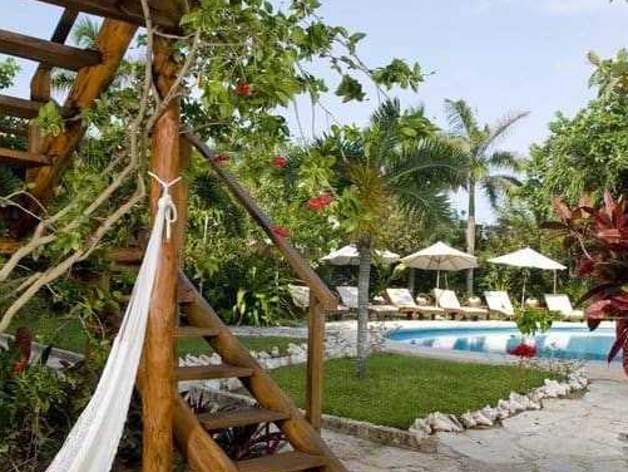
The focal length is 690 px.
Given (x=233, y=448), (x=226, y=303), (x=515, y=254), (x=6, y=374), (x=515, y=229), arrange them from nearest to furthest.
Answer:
(x=6, y=374) → (x=233, y=448) → (x=226, y=303) → (x=515, y=254) → (x=515, y=229)

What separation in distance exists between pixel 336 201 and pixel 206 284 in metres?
7.87

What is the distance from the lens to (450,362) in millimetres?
7249

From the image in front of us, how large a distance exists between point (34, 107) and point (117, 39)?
51 centimetres

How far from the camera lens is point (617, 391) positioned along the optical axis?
6124mm

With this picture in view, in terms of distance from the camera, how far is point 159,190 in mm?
2873

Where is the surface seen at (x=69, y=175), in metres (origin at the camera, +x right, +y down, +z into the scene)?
(-1.05, -0.26, 2.90)

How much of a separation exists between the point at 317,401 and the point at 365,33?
1.73m

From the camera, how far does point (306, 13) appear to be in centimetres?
253

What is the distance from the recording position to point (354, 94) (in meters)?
2.75

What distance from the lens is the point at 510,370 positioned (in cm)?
662

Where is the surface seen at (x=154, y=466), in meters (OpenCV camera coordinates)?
(-0.65, 0.95, 2.78)

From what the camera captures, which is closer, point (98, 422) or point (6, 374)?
point (98, 422)

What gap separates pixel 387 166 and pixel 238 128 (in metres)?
3.41

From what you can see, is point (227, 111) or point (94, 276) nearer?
point (227, 111)

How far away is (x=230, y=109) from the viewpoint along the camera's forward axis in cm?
237

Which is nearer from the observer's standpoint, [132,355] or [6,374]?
[132,355]

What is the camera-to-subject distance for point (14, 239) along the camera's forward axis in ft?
12.6

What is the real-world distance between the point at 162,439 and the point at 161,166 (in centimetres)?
114

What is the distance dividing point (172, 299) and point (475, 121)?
1897 centimetres

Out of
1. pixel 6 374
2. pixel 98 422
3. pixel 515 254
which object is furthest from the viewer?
pixel 515 254

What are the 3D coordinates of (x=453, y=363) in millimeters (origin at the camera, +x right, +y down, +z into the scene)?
(1405, 1293, 7120)

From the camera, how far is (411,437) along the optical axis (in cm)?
410
